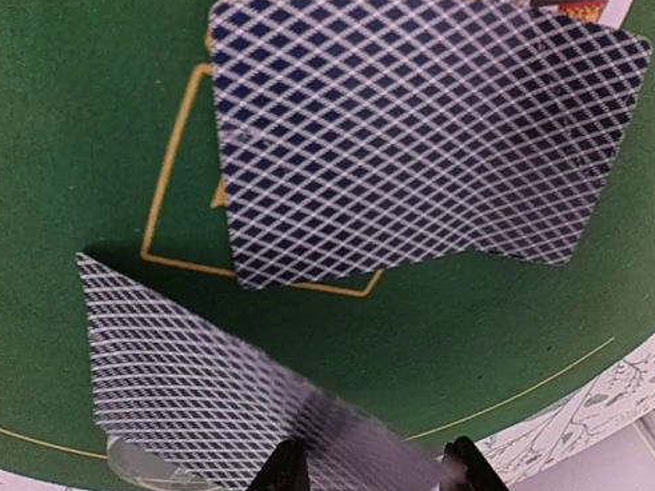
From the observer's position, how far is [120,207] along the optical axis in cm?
8.0

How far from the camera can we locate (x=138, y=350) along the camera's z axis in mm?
97

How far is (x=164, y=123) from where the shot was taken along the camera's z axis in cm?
7.3

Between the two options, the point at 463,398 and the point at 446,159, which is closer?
the point at 446,159

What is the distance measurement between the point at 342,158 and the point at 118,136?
4.1 centimetres

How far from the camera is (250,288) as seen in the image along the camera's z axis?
0.102 m

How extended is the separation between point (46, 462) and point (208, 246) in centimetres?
12.1

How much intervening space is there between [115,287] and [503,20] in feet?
0.306

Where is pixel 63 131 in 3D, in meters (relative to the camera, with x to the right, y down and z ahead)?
(-0.046, -0.019, 0.068)

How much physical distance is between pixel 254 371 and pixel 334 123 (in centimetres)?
5.2

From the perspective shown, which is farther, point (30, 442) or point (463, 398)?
point (463, 398)

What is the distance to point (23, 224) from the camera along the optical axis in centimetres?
7.7

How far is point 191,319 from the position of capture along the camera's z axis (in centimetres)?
8.9

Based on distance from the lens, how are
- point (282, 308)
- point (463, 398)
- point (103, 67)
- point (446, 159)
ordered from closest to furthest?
point (103, 67)
point (446, 159)
point (282, 308)
point (463, 398)

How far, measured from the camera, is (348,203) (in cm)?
9.1

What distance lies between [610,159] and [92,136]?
116 mm

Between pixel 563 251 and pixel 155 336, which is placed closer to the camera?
pixel 155 336

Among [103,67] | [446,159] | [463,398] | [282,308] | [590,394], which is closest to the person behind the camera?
[103,67]

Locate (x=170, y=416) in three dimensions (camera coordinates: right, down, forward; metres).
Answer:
(-0.041, 0.044, 0.107)

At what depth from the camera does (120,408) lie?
0.110 metres

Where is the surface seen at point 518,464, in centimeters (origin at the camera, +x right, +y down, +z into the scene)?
(13.4, 16.1, 28.3)

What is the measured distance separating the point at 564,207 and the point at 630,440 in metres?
0.441

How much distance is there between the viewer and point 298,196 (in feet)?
0.286
